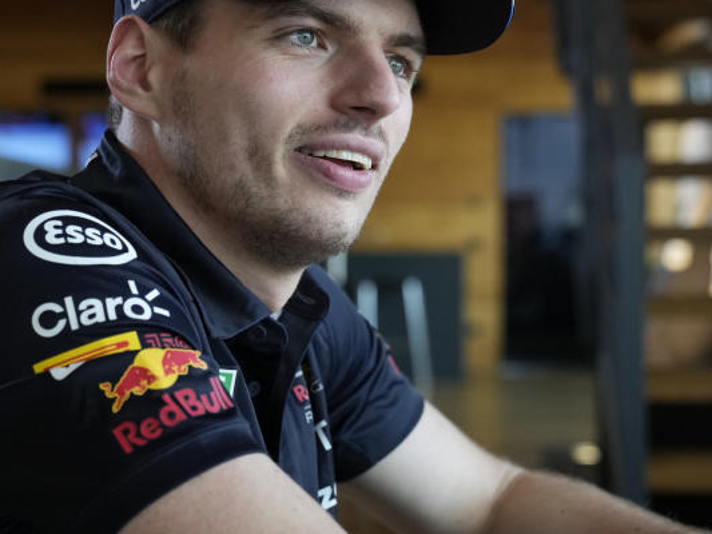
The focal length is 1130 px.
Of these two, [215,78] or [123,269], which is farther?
[215,78]

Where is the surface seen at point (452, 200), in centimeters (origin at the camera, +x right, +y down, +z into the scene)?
(79, -54, 927)

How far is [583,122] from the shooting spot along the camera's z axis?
3815 mm

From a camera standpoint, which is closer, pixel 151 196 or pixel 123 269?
pixel 123 269

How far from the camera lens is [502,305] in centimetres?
942

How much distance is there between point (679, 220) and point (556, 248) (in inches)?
67.5

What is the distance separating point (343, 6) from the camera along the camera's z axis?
1.12 metres

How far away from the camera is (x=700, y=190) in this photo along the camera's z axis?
5493 millimetres

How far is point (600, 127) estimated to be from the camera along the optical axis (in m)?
3.33

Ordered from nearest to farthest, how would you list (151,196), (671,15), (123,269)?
(123,269)
(151,196)
(671,15)

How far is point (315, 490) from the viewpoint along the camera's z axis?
3.88 feet

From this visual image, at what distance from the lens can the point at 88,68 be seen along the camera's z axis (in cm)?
930

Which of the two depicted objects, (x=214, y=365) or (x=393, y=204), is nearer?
(x=214, y=365)

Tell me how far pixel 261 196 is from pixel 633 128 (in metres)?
1.98

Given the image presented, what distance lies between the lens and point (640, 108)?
3.35 meters

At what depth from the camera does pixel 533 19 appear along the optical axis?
8955mm

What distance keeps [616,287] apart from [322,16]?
1.91m

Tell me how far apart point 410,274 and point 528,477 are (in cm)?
714

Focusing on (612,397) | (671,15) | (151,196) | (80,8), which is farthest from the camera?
(80,8)

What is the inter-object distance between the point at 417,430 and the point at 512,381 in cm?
715

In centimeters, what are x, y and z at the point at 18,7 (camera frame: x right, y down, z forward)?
(-270, -208, 924)

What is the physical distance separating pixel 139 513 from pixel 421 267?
7842mm

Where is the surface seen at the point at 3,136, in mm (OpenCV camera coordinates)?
(-2897, -1071, 9483)
